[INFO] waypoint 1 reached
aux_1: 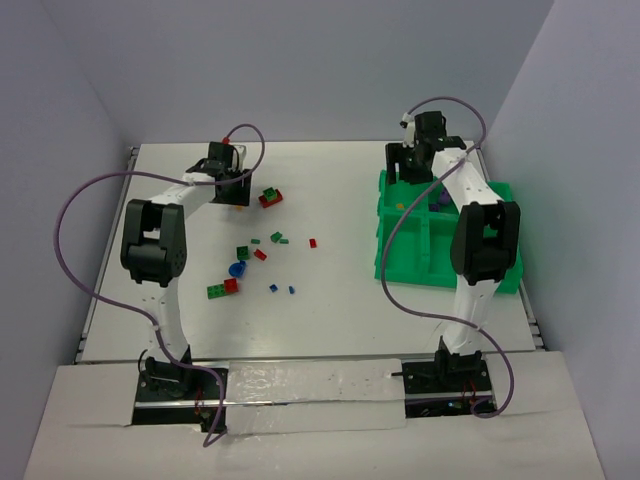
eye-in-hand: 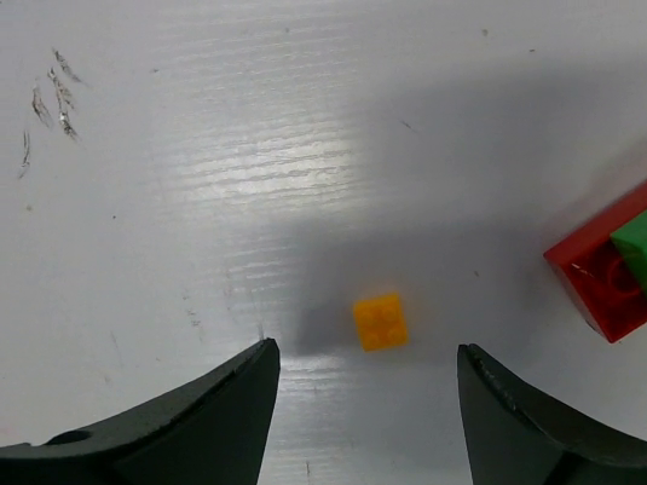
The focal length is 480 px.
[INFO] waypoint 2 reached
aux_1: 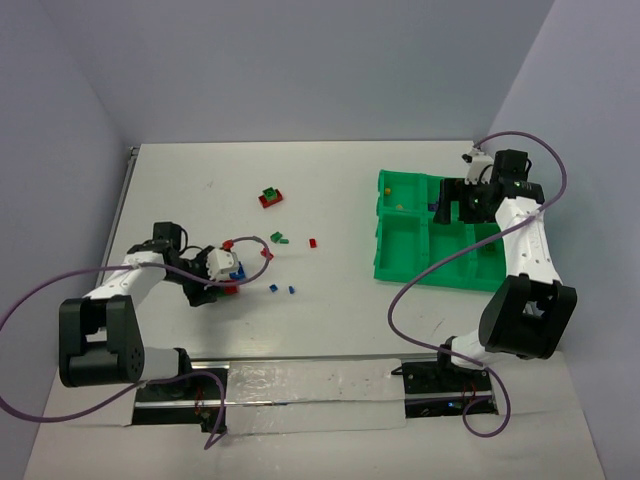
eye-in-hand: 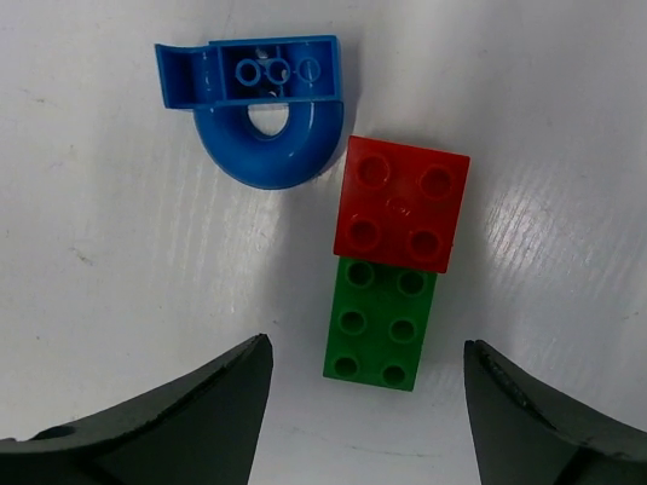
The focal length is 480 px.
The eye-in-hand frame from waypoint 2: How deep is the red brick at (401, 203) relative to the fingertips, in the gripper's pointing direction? 0.6 inches forward.
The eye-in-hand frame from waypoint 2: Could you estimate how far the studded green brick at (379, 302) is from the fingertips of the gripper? 0.6 inches away.
